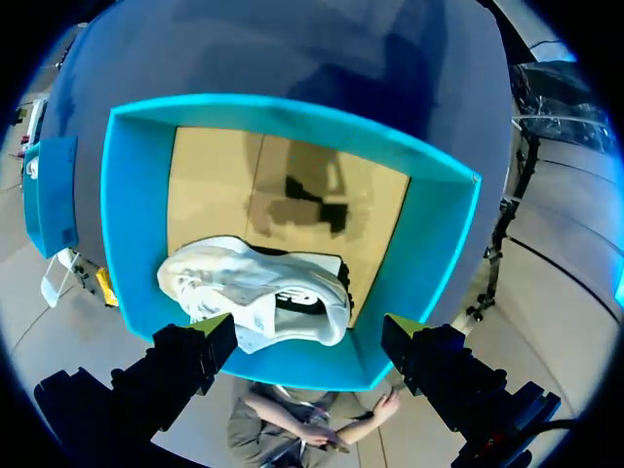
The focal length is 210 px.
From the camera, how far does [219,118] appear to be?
0.566 feet

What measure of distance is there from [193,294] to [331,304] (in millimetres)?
165

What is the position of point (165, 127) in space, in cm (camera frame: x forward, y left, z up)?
(20.6, 20.6, 15.8)

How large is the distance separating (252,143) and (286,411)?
931 millimetres

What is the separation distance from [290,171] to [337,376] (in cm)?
29.0

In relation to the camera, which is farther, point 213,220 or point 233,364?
point 213,220

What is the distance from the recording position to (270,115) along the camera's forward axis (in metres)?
0.14

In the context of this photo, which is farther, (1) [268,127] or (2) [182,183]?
(2) [182,183]

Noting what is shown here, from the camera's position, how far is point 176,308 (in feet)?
0.87

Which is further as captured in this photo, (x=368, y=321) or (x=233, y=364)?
(x=368, y=321)

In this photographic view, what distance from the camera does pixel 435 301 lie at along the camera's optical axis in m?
0.17

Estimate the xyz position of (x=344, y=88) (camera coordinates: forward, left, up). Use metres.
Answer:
(0.227, -0.048, 0.208)

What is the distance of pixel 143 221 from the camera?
21.9 centimetres

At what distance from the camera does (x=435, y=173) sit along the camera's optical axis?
0.17m

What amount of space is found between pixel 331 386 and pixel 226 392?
1226 mm

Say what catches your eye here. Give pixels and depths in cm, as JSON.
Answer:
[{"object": "shoe", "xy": [254, 287], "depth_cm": 21.3}, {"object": "box", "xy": [136, 195], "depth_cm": 19.1}]

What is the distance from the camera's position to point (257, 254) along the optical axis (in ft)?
0.93

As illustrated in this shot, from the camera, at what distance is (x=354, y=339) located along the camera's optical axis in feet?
1.07
